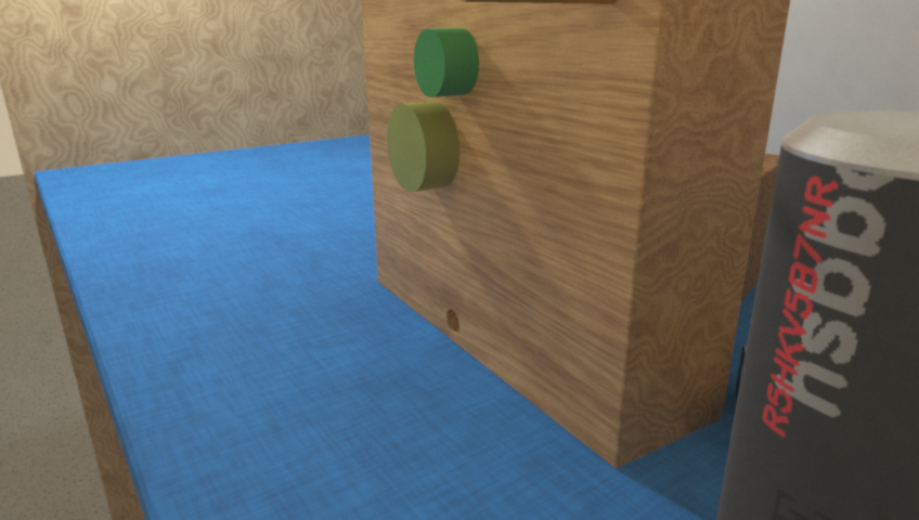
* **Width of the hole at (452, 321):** 1.3 centimeters
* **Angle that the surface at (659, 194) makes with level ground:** 90°
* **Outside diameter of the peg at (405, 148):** 4.0 centimeters
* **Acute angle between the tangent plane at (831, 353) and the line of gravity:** 0°
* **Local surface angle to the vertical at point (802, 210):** 0°
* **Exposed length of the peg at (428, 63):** 1.6 centimeters
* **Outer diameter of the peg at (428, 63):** 2.7 centimeters
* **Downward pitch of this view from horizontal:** 20°
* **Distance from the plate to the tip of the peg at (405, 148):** 1.7 centimeters
